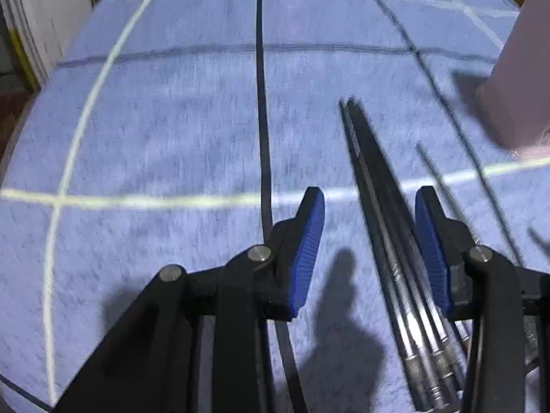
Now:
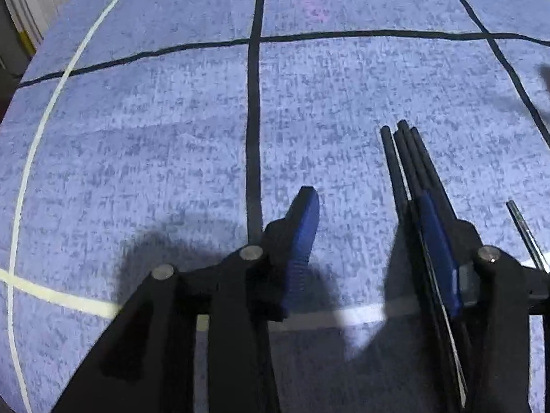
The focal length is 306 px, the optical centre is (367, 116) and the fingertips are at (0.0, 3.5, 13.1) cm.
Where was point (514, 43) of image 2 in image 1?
[435, 56]
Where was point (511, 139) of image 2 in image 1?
[421, 113]
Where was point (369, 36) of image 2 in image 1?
[333, 50]
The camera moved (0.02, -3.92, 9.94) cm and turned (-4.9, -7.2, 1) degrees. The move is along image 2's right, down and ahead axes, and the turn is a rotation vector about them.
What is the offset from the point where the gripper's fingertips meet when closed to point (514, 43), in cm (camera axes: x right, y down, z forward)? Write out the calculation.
In image 1: (435, 56)
Lens distortion: too large to triangulate
Depth by eye ≈ 21.4 cm
Right of the camera ≈ 11.4 cm
Down from the camera ≈ -5.7 cm
From the fingertips = (right, down, depth) - fingertips = (11.4, -5.7, 21.4) - (0.0, 3.5, 13.1) = (11.4, -9.2, 8.3) cm
If I closed now, would that point be between the fingertips? no
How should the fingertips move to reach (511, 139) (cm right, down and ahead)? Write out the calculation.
In image 1: (421, 113)
Lens distortion: significant, but it mostly cancels in the depth
With the camera's turn undone = (421, 113) rotated by (4.9, 7.2, -1) degrees = (462, 85)
Shift in y = 85 - 139 = -54 px
Pixels from centre = 85 - 116 = -31 px
Depth = (focal length * move down - pixels from centre * move ahead) / shift = (306 * (-3.92) - (-31) * 9.94) / (-54) = (-1199.52 - (-308.14)) / (-54) = -891.38 / (-54) = 16.5 cm
Right of the camera ≈ 8.4 cm
Down from the camera ≈ 1.3 cm
From the fingertips = (right, down, depth) - fingertips = (8.4, 1.3, 16.5) - (0.0, 3.5, 13.1) = (8.4, -2.2, 3.4) cm
If I closed now, would that point be between the fingertips? no
